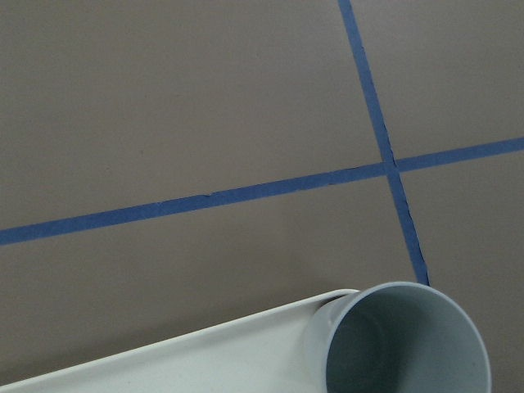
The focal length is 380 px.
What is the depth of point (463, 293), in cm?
26.4
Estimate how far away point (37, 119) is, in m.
0.26
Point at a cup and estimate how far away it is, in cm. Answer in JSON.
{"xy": [391, 337], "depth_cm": 23.7}
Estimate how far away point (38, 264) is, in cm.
23.9
